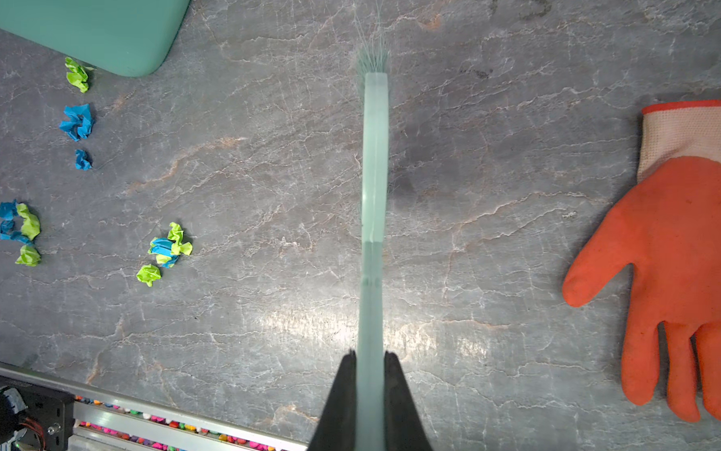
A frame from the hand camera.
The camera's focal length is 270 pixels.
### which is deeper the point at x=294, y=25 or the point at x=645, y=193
point at x=294, y=25

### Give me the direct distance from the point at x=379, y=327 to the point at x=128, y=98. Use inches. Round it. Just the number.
17

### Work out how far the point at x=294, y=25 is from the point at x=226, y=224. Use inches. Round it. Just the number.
8

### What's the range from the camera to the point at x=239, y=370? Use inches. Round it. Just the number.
12

